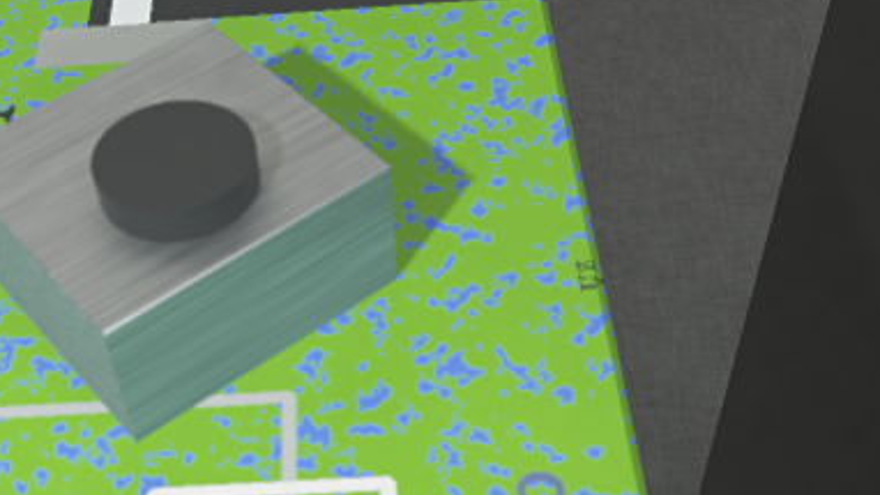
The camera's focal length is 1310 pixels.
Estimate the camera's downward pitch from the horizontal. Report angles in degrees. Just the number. 46
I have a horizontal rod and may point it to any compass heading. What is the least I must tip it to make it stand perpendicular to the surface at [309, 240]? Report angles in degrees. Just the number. 0
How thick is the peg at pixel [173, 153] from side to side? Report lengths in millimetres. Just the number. 32
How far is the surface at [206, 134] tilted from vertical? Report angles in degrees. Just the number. 90
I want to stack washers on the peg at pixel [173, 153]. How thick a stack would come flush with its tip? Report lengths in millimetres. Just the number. 8
